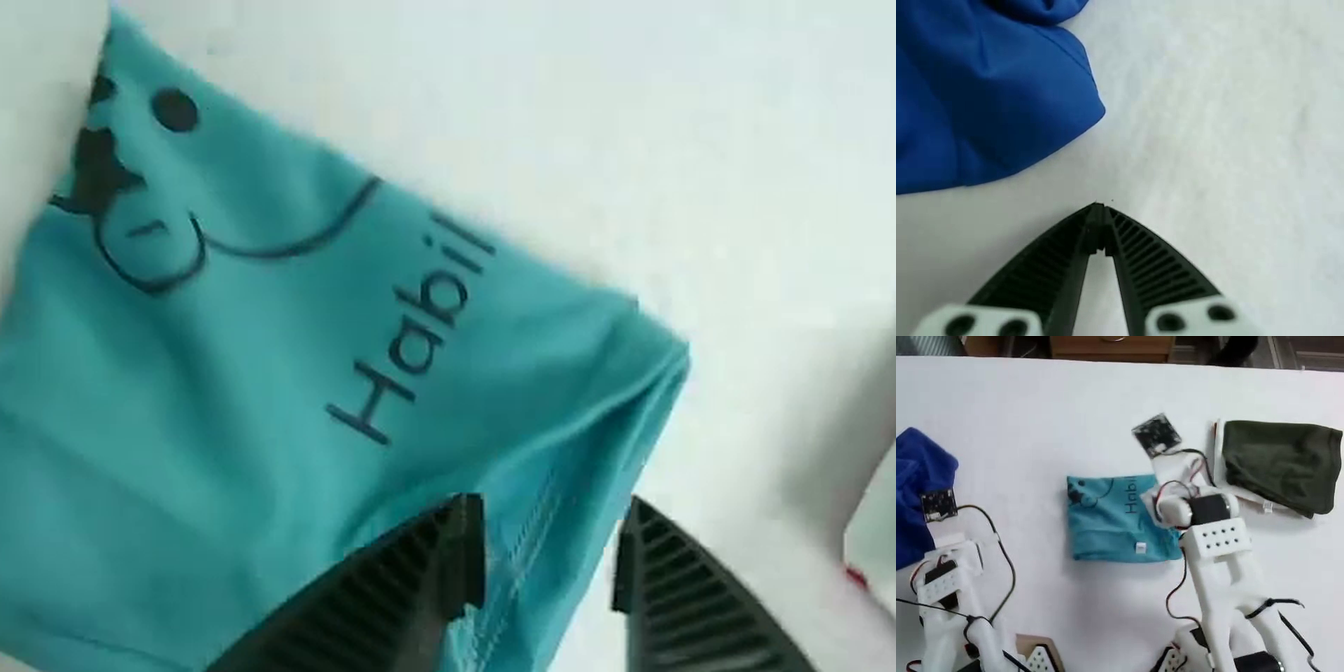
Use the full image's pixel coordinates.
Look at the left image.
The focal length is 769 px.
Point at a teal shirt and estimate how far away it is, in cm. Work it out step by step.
Pixel: (305, 378)
Edges: (7, 305), (588, 580)
Apparent size = sqrt((588 - 7)^2 + (580 - 305)^2) = 643 px
Physical size: about 17.5 cm
Depth = focal length * physical size / apparent size = 769 * 17.5 / 643 = 20.9 cm
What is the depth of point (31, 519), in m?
0.201
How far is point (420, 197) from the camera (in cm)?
22.5
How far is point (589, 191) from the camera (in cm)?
23.4
